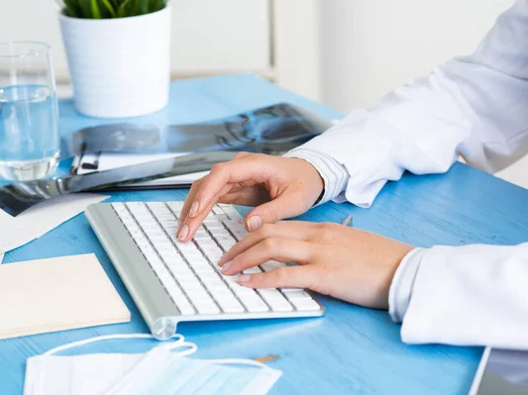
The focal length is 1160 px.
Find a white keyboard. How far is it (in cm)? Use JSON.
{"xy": [200, 265], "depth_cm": 99.6}
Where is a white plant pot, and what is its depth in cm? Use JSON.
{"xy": [119, 63], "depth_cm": 135.0}
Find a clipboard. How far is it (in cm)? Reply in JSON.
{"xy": [132, 159], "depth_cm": 125.0}
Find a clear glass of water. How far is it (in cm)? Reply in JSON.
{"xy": [22, 109], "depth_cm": 120.8}
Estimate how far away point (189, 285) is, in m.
0.962
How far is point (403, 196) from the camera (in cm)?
116.6
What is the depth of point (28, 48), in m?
1.251
